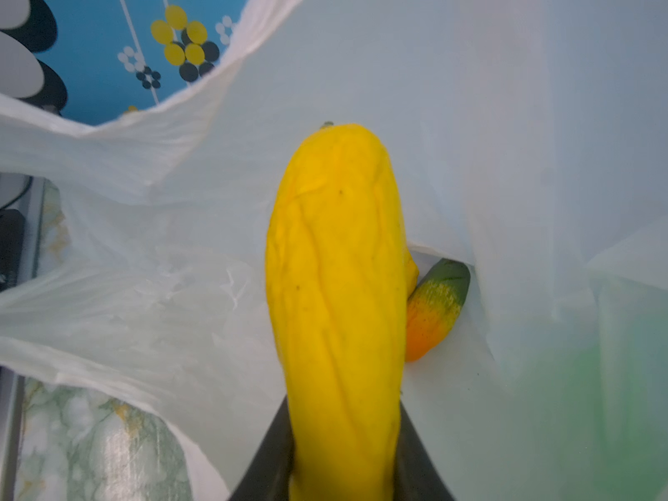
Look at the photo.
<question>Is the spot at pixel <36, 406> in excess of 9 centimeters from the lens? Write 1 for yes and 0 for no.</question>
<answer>1</answer>
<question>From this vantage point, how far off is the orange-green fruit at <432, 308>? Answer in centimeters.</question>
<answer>The depth is 22.3 centimeters.</answer>
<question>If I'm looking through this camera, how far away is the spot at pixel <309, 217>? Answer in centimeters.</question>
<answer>Somewhere near 6.6 centimeters.</answer>
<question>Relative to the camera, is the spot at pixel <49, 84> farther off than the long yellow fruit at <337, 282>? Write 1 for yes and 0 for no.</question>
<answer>1</answer>
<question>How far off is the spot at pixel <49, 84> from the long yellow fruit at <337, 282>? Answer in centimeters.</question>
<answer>Best guess: 56.4 centimeters.</answer>
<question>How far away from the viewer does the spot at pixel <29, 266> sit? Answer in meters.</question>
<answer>0.262 meters.</answer>
